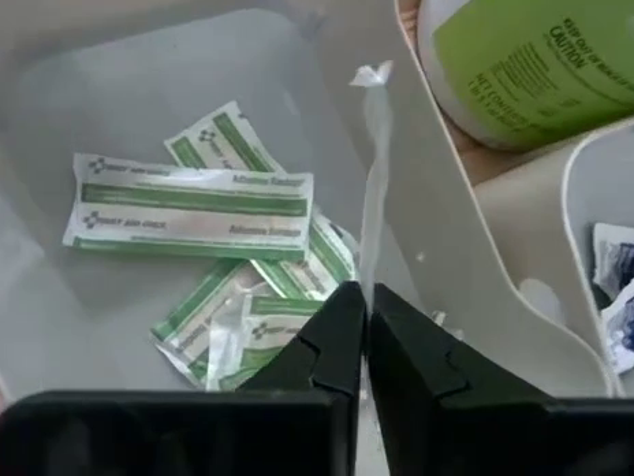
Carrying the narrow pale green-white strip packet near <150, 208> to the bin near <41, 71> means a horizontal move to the left in the frame.
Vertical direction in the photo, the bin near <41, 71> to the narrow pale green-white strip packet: down.
